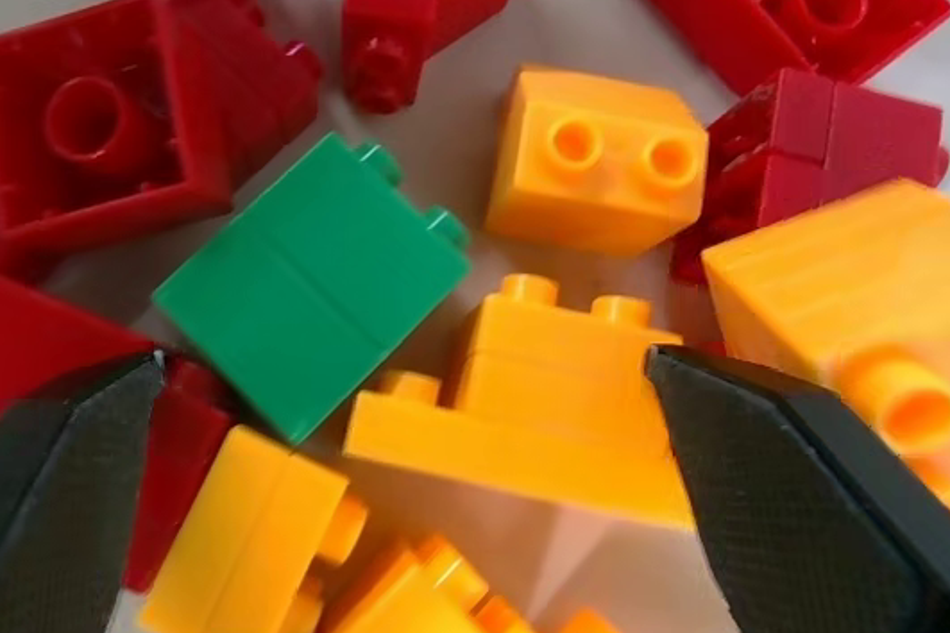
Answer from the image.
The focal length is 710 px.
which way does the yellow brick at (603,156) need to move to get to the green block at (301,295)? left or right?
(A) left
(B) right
(A)
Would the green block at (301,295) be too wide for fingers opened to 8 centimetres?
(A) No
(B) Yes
(A)
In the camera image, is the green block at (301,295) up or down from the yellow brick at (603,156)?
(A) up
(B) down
(B)
